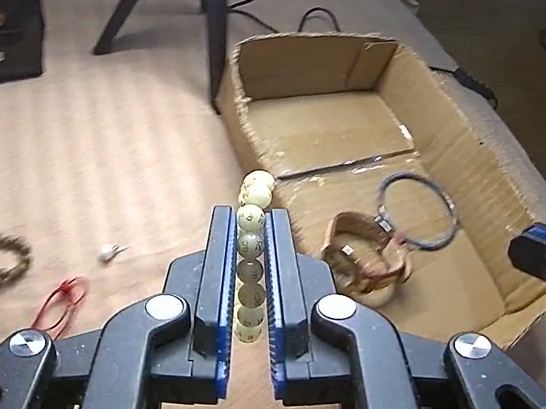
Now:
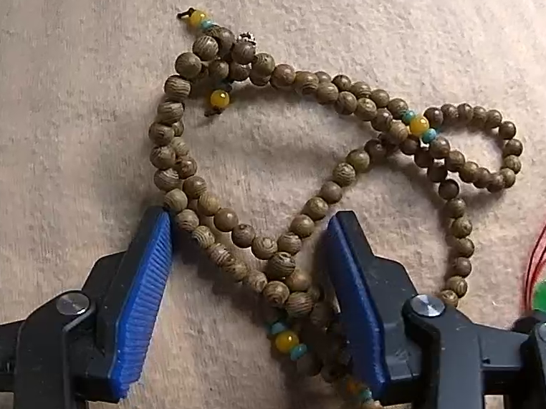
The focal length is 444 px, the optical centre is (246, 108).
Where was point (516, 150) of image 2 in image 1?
[27, 260]
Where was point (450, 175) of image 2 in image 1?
out of view
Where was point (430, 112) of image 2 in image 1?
out of view
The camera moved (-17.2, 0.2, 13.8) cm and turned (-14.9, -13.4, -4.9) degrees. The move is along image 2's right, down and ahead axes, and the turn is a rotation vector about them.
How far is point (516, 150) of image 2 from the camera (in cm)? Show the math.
Match in image 1: (27, 260)
Lens distortion: too large to triangulate
Depth by eye ≈ 13.4 cm
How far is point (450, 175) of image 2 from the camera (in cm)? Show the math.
Match in image 1: out of view, so can't triangulate
Depth by eye ≈ 13.1 cm
